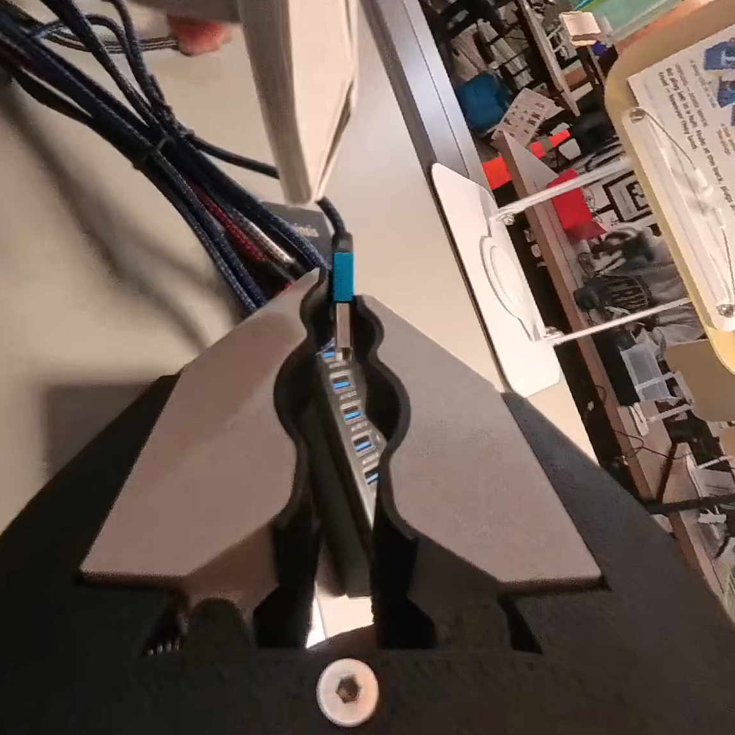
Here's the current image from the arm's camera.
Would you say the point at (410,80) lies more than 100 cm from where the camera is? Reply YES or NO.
NO
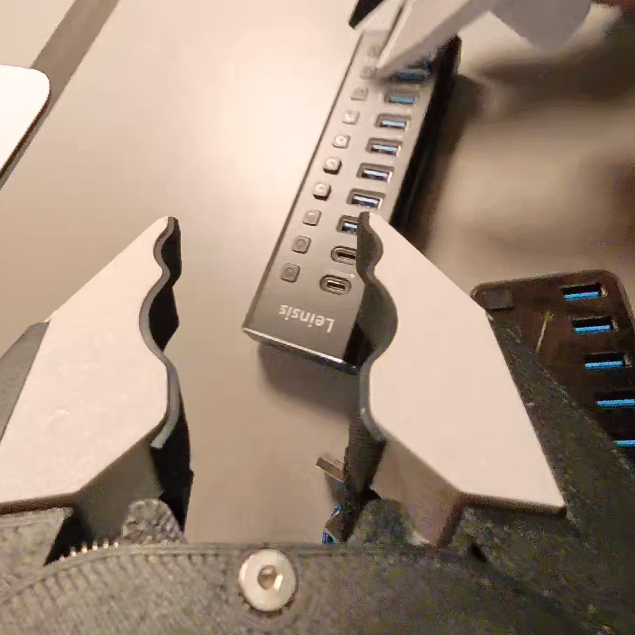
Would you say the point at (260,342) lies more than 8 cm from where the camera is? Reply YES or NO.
YES
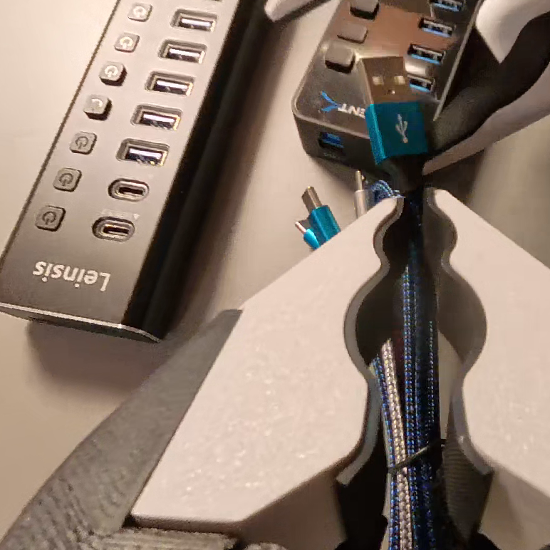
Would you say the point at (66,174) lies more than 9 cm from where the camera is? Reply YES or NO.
YES
